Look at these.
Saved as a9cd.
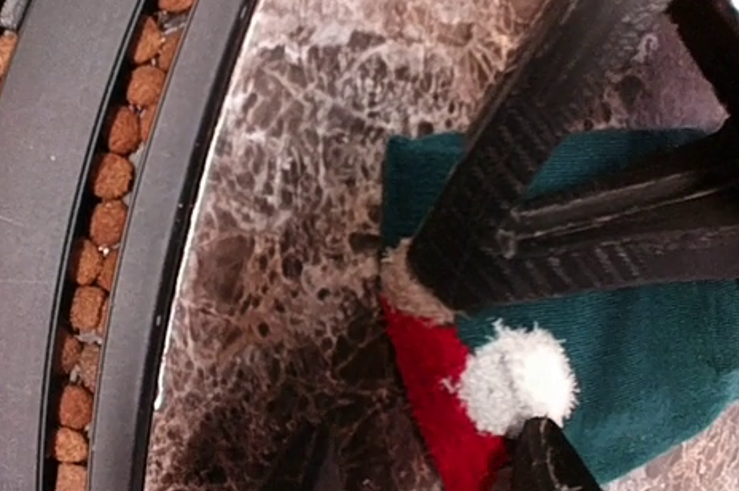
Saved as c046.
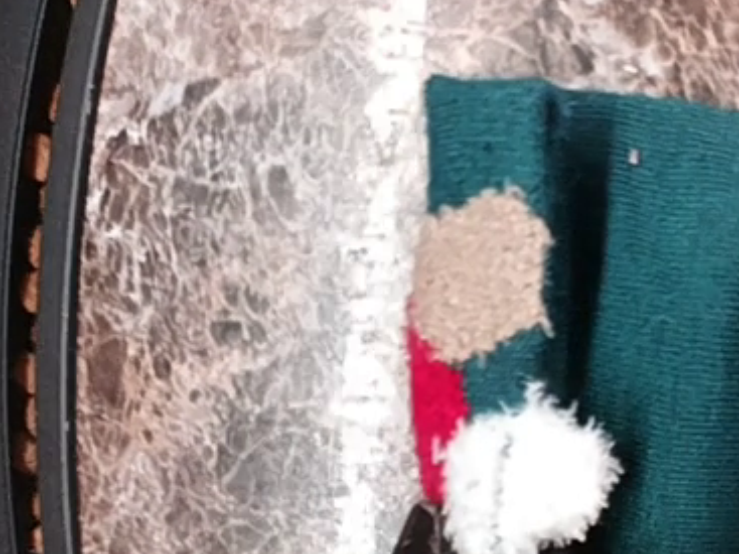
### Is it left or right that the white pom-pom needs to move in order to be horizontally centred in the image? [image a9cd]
Left.

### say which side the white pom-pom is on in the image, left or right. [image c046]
Right.

